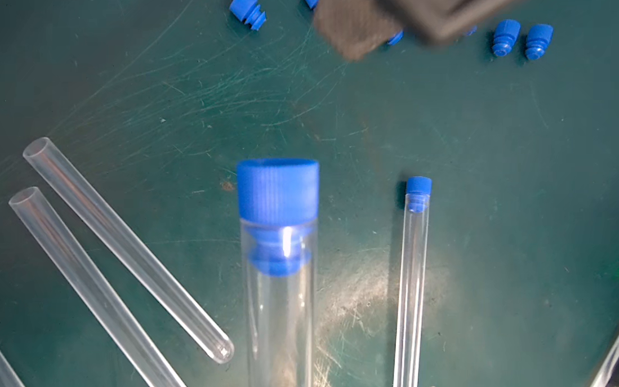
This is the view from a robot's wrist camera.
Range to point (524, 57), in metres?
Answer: 0.305 metres
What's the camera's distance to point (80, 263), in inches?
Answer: 7.6 inches
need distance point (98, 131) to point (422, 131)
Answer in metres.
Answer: 0.206 metres
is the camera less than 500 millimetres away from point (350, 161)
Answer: Yes
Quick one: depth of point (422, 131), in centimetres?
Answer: 26.9 centimetres
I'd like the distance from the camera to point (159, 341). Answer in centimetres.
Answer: 20.3 centimetres
